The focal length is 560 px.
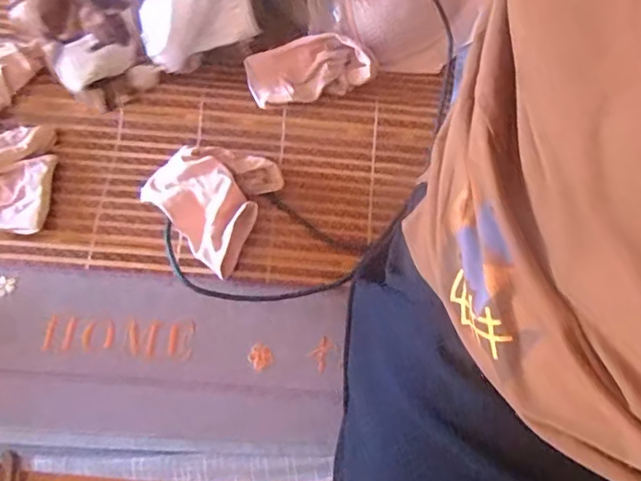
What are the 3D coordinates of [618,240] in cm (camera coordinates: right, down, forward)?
(12.3, 0.0, 22.0)

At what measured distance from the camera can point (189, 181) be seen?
520 mm

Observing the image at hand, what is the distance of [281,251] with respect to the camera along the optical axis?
528 millimetres

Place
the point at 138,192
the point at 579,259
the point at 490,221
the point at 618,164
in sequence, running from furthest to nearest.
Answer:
the point at 138,192 > the point at 490,221 > the point at 579,259 > the point at 618,164

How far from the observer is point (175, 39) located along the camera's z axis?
0.524 meters

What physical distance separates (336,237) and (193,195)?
137 millimetres

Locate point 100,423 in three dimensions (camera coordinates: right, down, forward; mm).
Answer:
(-176, 147, 463)

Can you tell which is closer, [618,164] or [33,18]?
[618,164]

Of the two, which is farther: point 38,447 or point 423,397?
point 38,447

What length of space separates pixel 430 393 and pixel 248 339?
19.5 centimetres

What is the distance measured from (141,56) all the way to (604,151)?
501mm

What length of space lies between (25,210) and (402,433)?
1.295 feet

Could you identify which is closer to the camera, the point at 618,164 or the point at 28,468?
the point at 618,164

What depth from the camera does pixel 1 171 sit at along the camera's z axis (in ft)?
1.827

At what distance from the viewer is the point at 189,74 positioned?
59.3cm

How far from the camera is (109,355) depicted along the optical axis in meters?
0.489

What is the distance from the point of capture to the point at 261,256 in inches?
20.67

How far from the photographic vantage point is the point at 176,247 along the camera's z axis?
1.734 ft

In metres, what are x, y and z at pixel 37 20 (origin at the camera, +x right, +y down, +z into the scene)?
(-0.285, -0.223, 0.596)

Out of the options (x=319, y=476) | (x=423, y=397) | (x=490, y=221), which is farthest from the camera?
(x=319, y=476)

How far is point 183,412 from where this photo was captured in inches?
18.32

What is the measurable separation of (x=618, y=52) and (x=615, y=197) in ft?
0.185

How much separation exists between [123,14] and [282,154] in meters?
0.217
